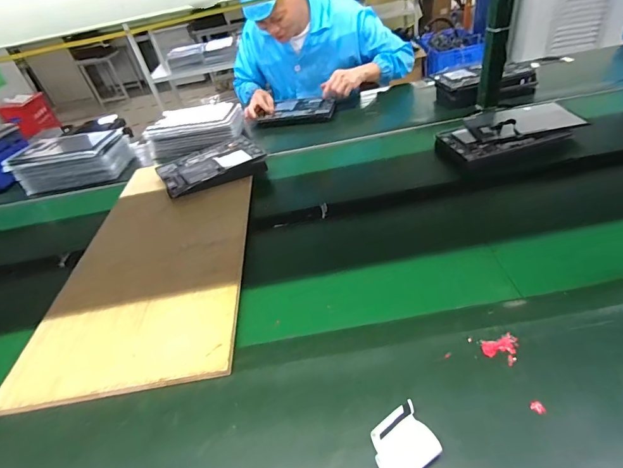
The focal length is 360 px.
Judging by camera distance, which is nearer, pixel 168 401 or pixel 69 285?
pixel 168 401

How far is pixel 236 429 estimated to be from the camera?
451mm

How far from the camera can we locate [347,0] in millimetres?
1191

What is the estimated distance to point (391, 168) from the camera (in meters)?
1.018

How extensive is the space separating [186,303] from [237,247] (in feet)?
0.481

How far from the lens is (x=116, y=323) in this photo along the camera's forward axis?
0.596 m

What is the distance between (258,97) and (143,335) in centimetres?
92.7

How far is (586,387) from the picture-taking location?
0.398m

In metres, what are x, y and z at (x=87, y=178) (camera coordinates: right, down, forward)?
(-0.650, -0.157, 1.101)

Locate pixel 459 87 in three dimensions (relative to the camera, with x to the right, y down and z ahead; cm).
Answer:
(42.9, -42.0, 105.0)

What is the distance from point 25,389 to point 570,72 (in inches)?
69.99

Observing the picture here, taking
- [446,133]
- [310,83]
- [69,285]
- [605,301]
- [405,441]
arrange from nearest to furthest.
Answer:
[405,441]
[605,301]
[69,285]
[446,133]
[310,83]

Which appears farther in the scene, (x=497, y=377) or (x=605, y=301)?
(x=605, y=301)

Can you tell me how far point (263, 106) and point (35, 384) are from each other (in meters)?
0.975

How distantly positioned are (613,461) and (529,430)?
80 mm

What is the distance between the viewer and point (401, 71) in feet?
4.176

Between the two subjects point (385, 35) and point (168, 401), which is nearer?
point (168, 401)

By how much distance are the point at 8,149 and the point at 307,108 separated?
943mm

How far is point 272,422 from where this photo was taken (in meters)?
0.453

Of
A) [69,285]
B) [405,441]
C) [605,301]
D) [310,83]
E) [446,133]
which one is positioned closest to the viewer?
[405,441]

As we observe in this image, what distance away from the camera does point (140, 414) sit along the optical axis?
0.480 metres

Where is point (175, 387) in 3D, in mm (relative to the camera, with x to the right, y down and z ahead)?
(-190, 217, 503)

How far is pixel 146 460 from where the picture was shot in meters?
0.438
